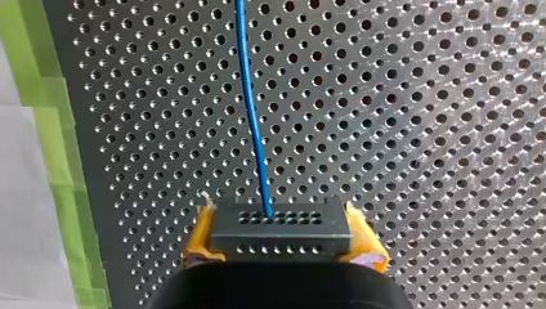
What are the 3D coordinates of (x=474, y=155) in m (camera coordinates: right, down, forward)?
(0.172, -0.009, 0.335)

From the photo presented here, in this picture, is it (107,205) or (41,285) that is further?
(41,285)

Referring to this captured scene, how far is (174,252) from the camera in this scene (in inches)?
16.15

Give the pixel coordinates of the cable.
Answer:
[250,110]

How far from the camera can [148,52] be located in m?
0.341

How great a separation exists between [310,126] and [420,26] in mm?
118

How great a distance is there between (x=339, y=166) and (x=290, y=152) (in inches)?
1.83

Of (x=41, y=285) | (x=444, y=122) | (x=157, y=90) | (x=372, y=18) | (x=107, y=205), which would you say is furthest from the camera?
(x=41, y=285)

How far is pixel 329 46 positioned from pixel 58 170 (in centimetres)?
29.3

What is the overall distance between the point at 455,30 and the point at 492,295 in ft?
0.836

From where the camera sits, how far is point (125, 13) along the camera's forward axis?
33.2cm

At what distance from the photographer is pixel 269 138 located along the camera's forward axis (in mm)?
353

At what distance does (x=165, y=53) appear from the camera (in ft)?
1.113

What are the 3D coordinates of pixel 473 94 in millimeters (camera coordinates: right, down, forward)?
(162, -58, 318)

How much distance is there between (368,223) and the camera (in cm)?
37.3

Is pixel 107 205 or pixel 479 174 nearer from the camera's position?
pixel 479 174

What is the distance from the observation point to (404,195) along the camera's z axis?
14.09 inches

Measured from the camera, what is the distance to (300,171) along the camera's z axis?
14.33 inches

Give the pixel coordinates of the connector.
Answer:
(281, 225)
